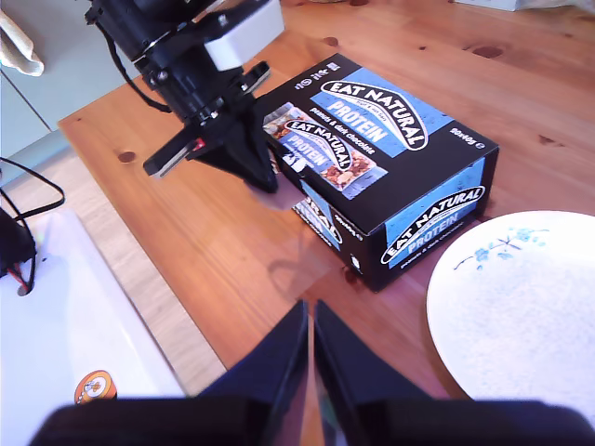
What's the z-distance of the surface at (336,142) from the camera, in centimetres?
Estimated at 39.4 centimetres.

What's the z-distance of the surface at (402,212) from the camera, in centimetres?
Estimated at 32.8 centimetres.

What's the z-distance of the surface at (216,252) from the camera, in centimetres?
Estimated at 46.0 centimetres.

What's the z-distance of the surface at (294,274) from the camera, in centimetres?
Estimated at 42.1 centimetres.

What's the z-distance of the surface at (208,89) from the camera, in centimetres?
Estimated at 33.6 centimetres.

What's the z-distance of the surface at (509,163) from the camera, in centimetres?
Estimated at 45.1 centimetres.

